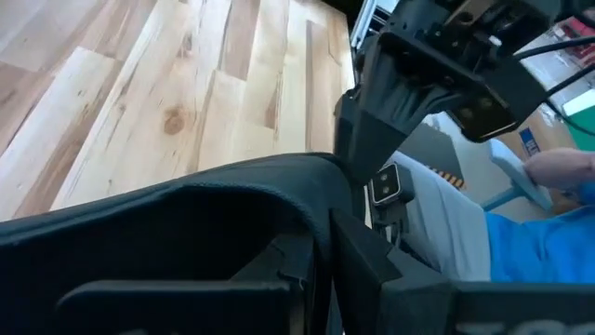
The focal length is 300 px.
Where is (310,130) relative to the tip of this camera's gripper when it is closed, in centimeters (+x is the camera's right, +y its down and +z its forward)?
(0.4, -7.3, 30.5)

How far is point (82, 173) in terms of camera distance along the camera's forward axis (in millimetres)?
254

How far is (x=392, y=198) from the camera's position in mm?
362

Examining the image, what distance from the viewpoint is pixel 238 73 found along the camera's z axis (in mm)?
400

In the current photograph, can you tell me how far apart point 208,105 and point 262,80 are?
0.098m

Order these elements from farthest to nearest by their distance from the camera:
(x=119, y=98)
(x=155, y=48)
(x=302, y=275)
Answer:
(x=155, y=48), (x=119, y=98), (x=302, y=275)

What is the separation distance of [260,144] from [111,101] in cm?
15.9

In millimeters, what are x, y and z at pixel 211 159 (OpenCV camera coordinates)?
(-94, -11, 321)

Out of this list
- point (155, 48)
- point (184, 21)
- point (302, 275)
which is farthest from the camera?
point (184, 21)

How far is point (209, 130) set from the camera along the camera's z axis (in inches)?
13.24

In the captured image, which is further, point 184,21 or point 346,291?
point 184,21

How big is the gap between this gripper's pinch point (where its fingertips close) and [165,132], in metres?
0.256

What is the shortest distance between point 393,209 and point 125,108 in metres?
0.316

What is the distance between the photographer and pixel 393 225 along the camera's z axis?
1.187 feet

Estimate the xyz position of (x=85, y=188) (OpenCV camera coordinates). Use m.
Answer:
(-0.180, 0.015, 0.251)

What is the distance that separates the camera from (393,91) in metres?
0.183

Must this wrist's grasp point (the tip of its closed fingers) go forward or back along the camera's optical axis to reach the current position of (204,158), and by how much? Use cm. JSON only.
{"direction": "forward", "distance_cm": 20.9}

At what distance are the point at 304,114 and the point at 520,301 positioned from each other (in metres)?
0.402

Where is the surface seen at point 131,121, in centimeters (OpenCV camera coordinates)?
(-16.7, -4.9, 29.7)

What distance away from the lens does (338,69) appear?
1.713ft

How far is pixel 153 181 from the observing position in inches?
11.06

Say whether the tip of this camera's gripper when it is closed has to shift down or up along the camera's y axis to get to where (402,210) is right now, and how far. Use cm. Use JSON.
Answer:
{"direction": "down", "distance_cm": 2.9}

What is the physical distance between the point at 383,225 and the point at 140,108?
1.009 ft

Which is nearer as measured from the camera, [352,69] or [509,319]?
[509,319]

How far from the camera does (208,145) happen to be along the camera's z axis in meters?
0.327

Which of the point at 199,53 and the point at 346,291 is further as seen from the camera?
the point at 199,53

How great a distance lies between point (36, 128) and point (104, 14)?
168 mm
